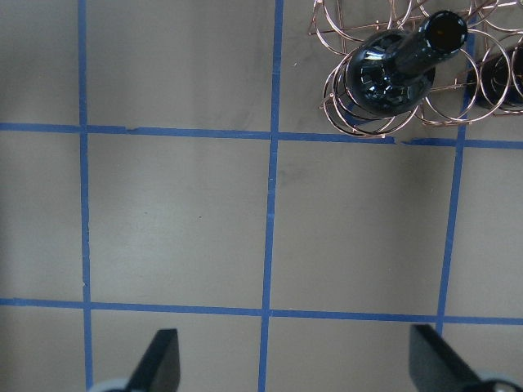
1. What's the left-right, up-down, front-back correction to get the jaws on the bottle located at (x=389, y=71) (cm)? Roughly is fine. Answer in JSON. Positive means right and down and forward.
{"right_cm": 9, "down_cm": -14, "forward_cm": 15}
